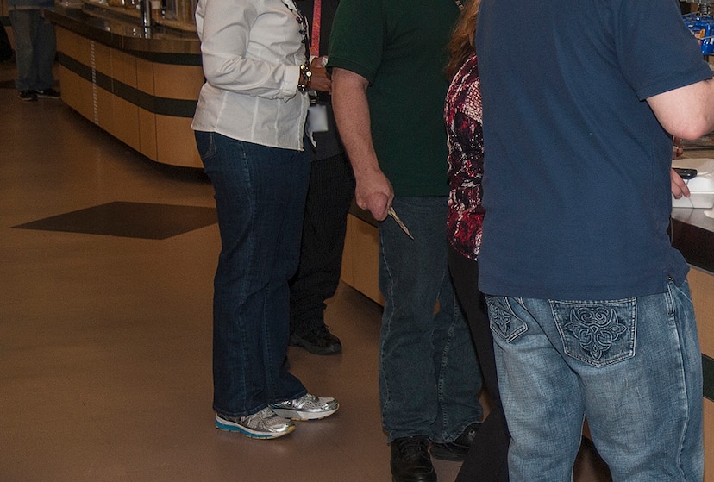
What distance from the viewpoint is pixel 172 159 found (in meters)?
7.76

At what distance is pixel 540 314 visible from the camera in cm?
203

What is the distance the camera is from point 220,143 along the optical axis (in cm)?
340

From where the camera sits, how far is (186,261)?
19.2 ft

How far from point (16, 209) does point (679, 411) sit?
18.3ft

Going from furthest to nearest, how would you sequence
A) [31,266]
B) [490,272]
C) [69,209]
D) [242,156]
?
[69,209] → [31,266] → [242,156] → [490,272]

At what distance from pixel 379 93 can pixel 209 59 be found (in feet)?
1.68

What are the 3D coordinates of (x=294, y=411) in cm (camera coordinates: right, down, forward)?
(-19, 52, 382)

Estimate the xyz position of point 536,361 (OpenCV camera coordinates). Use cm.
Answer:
(30, 20, 208)

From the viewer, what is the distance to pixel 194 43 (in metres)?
7.28

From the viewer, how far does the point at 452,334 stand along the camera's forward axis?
11.2 feet

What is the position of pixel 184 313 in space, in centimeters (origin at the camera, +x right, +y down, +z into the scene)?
(-69, 29, 504)

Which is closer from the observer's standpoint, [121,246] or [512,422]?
[512,422]

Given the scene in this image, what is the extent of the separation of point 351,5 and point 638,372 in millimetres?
1451

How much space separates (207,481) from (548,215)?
5.70 ft

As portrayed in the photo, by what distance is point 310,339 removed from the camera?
4.56 metres

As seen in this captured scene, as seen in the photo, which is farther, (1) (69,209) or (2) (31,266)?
(1) (69,209)

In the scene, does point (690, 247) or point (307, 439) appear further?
point (307, 439)

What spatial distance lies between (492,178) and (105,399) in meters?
2.34

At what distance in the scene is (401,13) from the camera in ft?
10.2

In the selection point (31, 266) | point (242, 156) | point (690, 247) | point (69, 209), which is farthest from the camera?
point (69, 209)

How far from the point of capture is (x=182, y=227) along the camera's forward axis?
6528mm

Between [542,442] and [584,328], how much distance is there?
25 cm
